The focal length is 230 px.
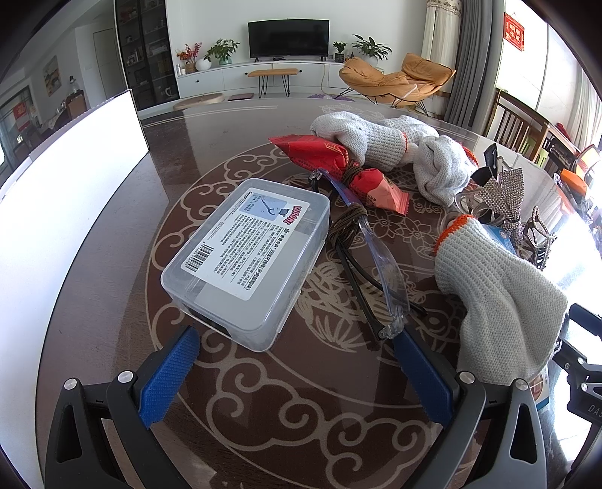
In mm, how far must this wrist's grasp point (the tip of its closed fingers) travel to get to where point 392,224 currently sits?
103

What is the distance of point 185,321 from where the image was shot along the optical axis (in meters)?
0.119

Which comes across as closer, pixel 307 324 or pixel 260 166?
pixel 307 324

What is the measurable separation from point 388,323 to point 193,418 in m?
0.115

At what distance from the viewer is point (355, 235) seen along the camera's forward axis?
15.6 cm

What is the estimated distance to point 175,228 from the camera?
163mm

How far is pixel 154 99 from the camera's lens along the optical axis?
81.40 inches

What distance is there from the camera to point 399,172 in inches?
8.21

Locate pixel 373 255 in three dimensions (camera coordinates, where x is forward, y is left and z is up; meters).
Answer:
(0.110, -0.039, 0.003)

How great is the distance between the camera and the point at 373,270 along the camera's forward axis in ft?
0.456

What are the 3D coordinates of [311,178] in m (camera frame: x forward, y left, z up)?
(0.177, -0.013, 0.066)

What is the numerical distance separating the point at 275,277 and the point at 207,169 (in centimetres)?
17.1

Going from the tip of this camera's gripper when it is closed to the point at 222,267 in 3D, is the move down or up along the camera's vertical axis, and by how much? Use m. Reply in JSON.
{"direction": "up", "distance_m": 0.032}

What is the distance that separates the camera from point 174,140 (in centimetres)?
27.1

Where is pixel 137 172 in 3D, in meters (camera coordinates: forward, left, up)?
(0.224, 0.196, 0.111)

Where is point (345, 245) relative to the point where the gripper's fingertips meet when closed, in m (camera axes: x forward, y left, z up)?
(0.013, -0.032, 0.044)

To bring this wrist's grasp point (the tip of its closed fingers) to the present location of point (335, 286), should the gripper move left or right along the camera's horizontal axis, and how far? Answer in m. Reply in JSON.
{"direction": "right", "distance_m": 0.024}

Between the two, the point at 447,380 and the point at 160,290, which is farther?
the point at 160,290

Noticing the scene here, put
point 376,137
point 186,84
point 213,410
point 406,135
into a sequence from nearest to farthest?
point 213,410 < point 376,137 < point 406,135 < point 186,84

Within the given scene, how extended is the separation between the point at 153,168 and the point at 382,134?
25.3 cm

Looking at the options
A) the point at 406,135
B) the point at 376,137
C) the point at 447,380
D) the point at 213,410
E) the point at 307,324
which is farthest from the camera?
the point at 406,135

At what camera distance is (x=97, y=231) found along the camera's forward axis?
0.546 ft

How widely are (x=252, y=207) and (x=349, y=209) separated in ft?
0.183

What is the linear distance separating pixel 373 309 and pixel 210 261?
90mm

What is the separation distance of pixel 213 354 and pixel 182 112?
479mm

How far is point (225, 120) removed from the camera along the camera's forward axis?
11.91 inches
